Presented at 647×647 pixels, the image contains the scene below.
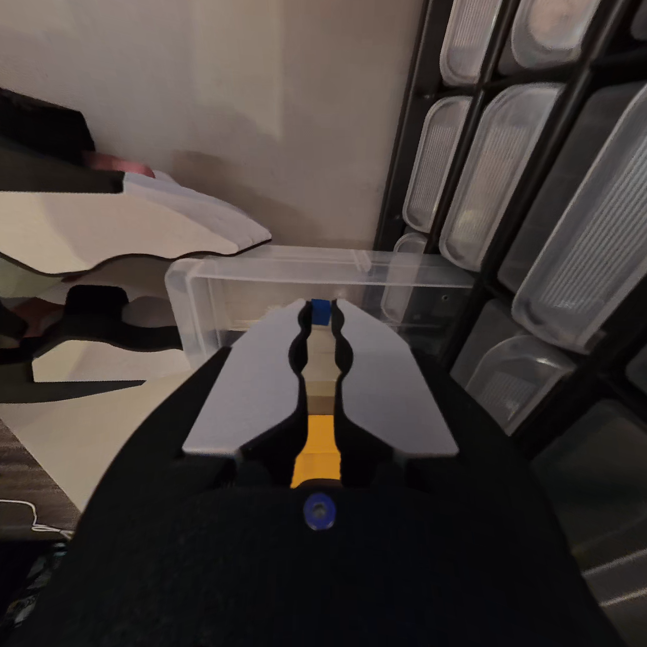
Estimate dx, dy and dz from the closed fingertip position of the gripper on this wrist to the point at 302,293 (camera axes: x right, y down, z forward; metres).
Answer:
(-0.012, -0.008, 0.018)

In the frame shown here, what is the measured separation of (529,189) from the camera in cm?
8.2

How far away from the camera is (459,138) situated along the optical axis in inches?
4.62

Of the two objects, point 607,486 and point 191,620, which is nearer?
point 191,620

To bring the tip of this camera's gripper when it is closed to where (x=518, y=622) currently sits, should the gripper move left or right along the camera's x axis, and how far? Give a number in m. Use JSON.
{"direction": "right", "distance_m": 0.028}

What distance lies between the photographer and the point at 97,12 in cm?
12.7

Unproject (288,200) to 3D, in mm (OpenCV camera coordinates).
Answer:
(-24, -82, 182)

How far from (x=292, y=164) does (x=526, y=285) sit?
0.501ft

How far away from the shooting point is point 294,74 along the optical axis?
0.477 feet

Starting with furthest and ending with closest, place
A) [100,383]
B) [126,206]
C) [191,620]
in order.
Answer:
[100,383] → [126,206] → [191,620]

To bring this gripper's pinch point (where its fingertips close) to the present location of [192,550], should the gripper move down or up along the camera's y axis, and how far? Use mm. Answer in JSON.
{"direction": "down", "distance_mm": 47}

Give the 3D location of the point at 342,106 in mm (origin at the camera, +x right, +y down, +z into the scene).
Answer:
(11, -124, 155)

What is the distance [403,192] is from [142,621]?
0.192 metres

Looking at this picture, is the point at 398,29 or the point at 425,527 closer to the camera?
the point at 425,527

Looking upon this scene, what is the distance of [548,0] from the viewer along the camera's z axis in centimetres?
6.8

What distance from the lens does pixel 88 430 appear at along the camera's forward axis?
301mm

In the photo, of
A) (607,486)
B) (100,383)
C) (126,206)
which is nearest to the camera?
(607,486)

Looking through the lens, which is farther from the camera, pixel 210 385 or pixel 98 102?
pixel 98 102

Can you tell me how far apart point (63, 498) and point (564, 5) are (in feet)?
8.946

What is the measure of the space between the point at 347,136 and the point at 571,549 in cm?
20.0

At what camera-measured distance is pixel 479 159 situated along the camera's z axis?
9.0cm

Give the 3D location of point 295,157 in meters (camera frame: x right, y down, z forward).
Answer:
(-0.017, -0.102, 0.168)

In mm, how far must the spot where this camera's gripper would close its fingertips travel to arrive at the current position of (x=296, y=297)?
26

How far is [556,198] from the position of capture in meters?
0.075

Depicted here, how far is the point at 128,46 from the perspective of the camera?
13.4cm

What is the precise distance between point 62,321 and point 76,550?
10.2 centimetres

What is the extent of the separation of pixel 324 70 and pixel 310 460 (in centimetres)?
29.8
